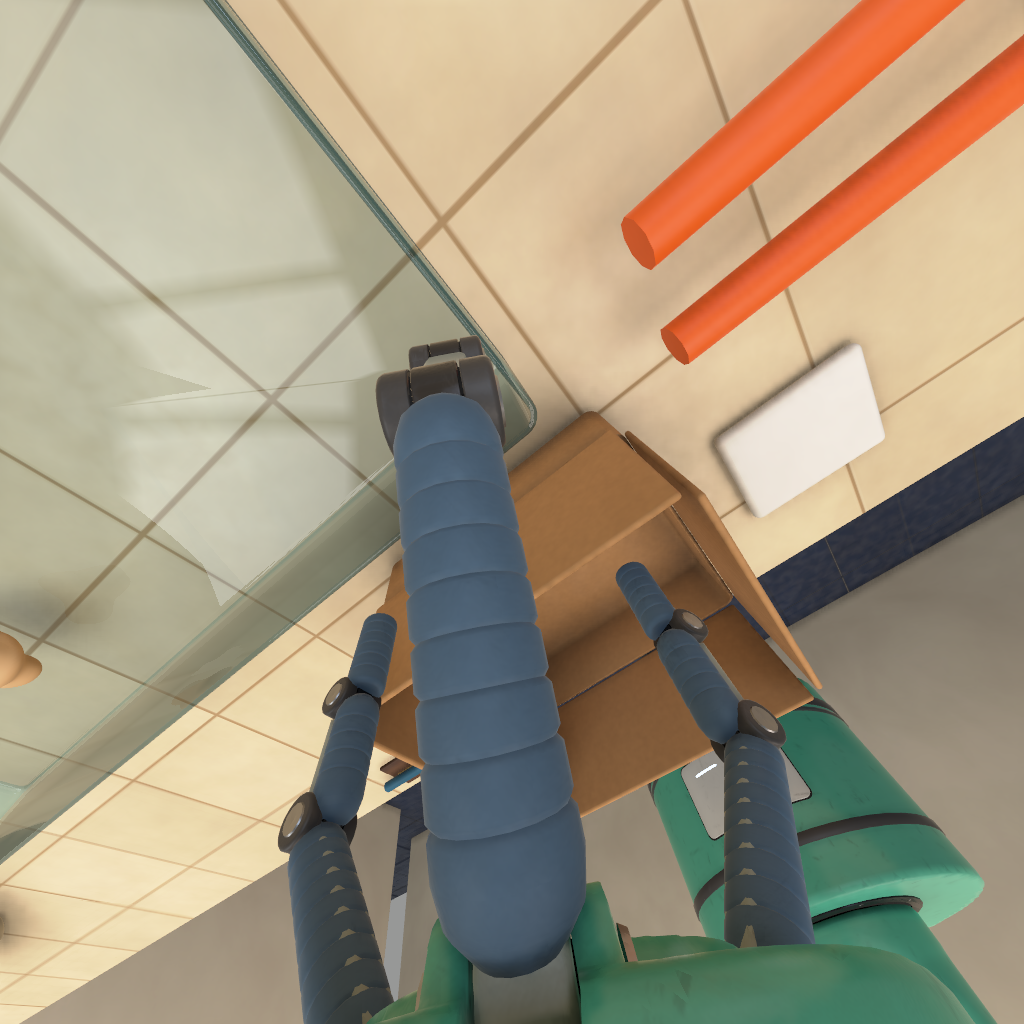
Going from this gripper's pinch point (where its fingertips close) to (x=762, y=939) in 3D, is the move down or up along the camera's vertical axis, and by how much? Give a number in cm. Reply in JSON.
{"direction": "down", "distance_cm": 6.9}

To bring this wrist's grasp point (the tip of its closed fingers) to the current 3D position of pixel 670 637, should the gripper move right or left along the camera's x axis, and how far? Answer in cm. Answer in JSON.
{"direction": "right", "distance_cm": 6.9}

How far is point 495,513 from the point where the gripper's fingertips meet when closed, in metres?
0.128

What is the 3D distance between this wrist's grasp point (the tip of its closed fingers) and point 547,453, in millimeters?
131

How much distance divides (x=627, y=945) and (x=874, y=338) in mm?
411

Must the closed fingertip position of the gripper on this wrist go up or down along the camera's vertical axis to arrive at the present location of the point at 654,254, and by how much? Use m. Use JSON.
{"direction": "up", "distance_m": 0.126}

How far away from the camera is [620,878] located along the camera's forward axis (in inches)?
62.06

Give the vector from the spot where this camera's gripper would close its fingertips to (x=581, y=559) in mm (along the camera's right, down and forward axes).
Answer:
(40, 10, 5)

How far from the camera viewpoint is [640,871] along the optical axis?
1550 mm

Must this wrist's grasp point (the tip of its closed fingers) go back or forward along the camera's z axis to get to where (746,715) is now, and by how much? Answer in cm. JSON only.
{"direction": "back", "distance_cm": 5.4}

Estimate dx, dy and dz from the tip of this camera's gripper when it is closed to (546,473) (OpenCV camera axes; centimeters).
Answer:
(3.2, -3.8, 9.4)

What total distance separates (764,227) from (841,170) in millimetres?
51

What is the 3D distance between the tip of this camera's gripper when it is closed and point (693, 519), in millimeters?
126

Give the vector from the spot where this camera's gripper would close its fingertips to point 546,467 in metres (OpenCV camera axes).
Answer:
(0.033, -0.043, 0.100)

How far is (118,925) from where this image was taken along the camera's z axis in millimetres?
623

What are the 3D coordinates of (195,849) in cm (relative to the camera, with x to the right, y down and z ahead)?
(-43.5, 46.4, 54.0)

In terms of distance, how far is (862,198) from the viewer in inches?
7.48

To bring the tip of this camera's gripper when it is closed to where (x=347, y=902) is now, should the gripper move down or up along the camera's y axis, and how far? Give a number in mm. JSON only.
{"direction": "down", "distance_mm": 83}

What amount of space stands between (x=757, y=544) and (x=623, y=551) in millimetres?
139

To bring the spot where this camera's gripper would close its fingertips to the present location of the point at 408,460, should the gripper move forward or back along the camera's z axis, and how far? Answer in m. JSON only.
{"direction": "back", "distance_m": 0.124}
